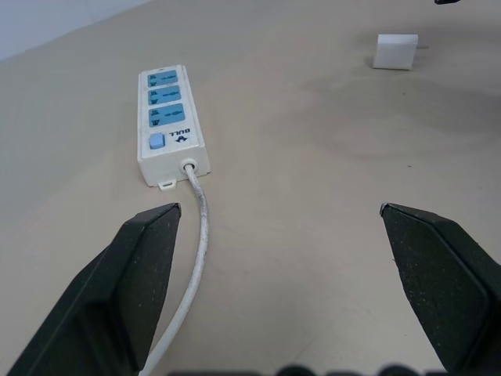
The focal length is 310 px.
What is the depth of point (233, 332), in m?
0.176
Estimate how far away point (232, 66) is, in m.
0.400
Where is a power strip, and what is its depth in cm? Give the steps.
Position in the image: (171, 144)
Opposite edges: (137, 135), (198, 119)
Apparent size = sqrt((198 - 137)^2 + (135 - 119)^2) = 63 px
Physical size ≈ 5.2 cm
Distance from the camera = focal length * physical size / apparent size = 310 * 5.2 / 63 = 25.6 cm
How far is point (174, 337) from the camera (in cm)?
17.6
